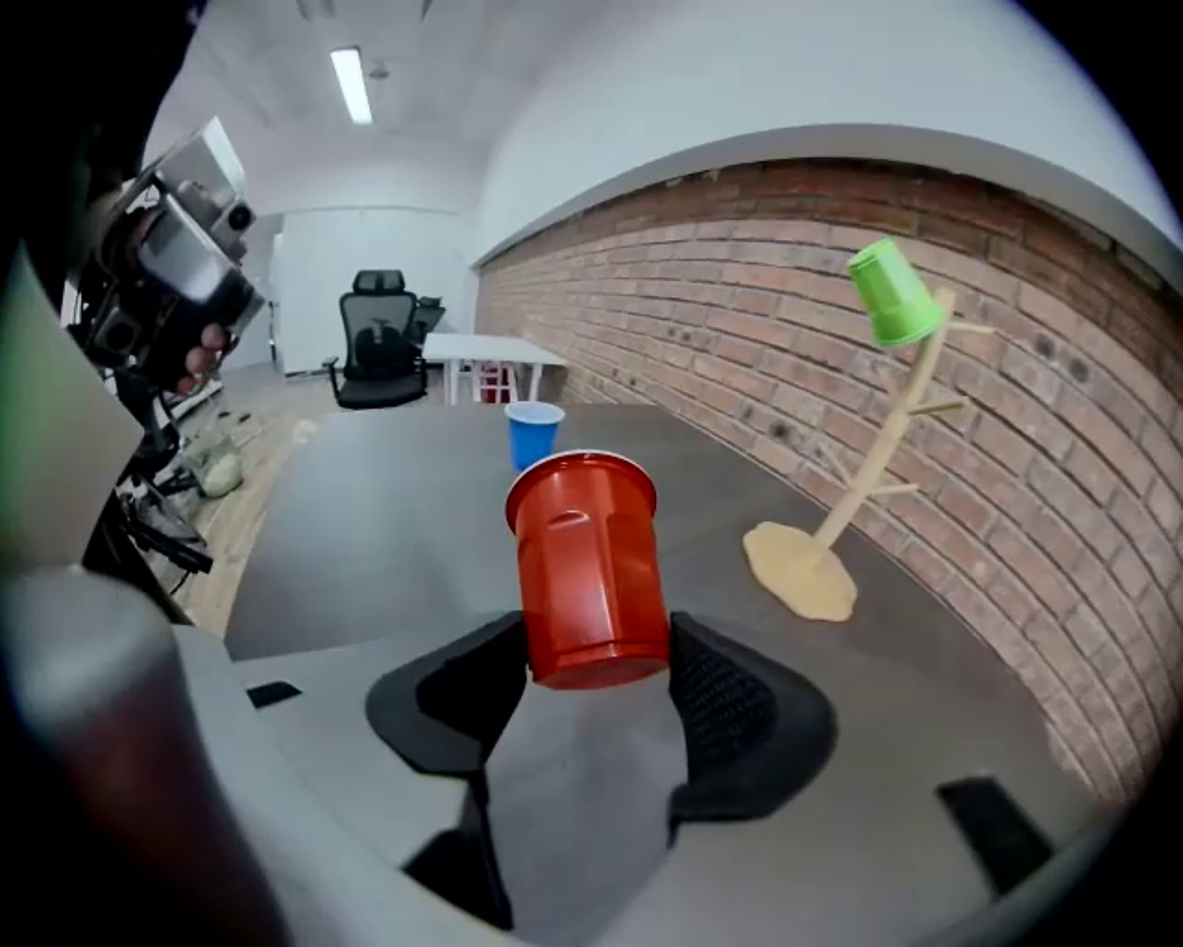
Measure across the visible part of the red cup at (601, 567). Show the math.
Physical size ≈ 4.9 cm
Edge pixels: (519, 575), (657, 563)
Size in the image = √((657 − 519)² + (575 − 563)²) = 139 px
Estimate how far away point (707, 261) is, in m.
0.59
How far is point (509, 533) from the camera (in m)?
0.27
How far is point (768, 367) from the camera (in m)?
0.53
